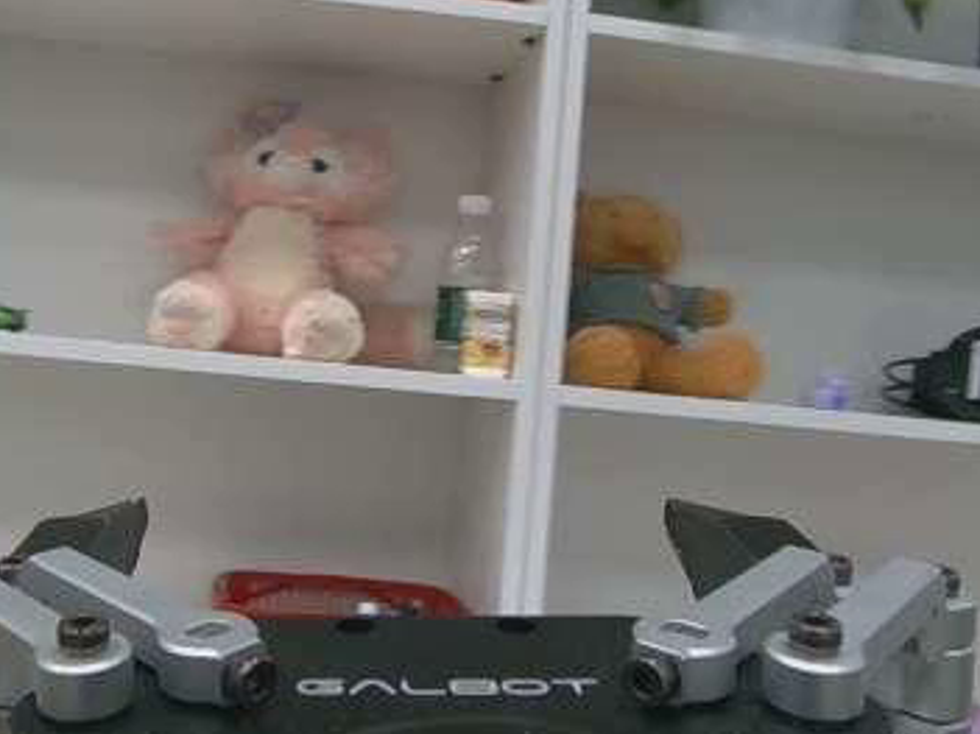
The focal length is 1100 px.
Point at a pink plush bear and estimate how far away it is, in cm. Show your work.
Pixel: (286, 263)
Edges: (208, 220), (397, 257)
Size in pixels = sqrt((397 - 208)^2 + (257 - 220)^2) = 193 px
Physical size: about 19.7 cm
Distance = focal length * physical size / size in pixels = 1100 * 19.7 / 193 = 112.3 cm
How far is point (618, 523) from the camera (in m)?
1.236
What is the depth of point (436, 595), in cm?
115.9
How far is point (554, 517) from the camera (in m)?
1.225
